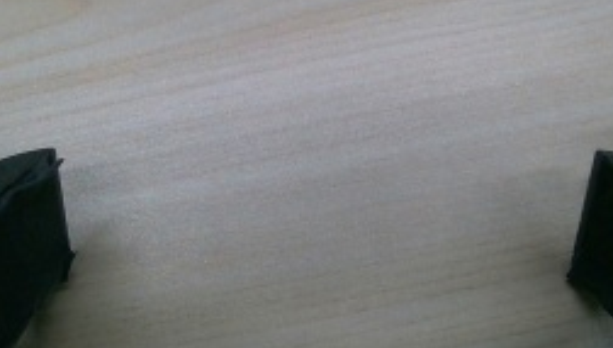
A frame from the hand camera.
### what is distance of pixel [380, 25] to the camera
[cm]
Maybe 12.2 cm.

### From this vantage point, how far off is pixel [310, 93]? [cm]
Estimated at 11.4 cm.

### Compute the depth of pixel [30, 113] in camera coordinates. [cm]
It's 11.0 cm away.

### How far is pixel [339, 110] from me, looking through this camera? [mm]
Depth: 113 mm.

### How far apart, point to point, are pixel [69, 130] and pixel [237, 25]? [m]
Just about 0.044 m.

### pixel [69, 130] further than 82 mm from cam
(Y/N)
Y.

